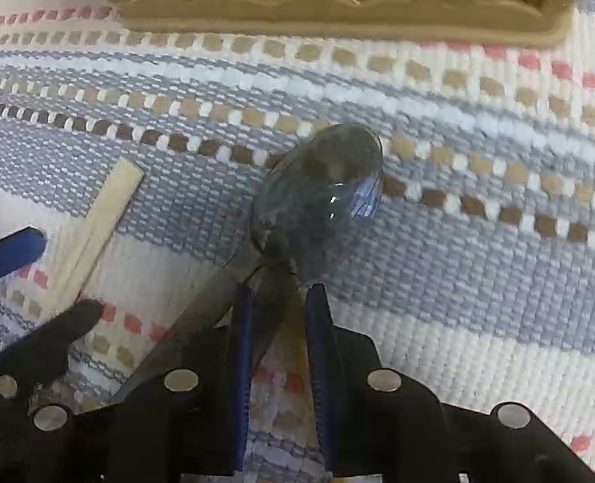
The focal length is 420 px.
Question: Now find how far the dark grey spoon seen at (316, 191) is from the spot at pixel (52, 431).
Answer: About 10.2 centimetres

Question: Now find how far the spot at pixel (360, 207) is from the spot at pixel (333, 165).
Answer: About 1.6 centimetres

Question: Now find how far the spot at pixel (574, 403) is from the spot at pixel (118, 226).
Answer: About 18.0 centimetres

Question: Now find how far the spot at pixel (510, 365) is from the spot at pixel (311, 441).
Answer: About 7.0 centimetres

Question: Estimate the camera's range to the dark grey spoon seen at (316, 191).
Answer: About 13.4 centimetres

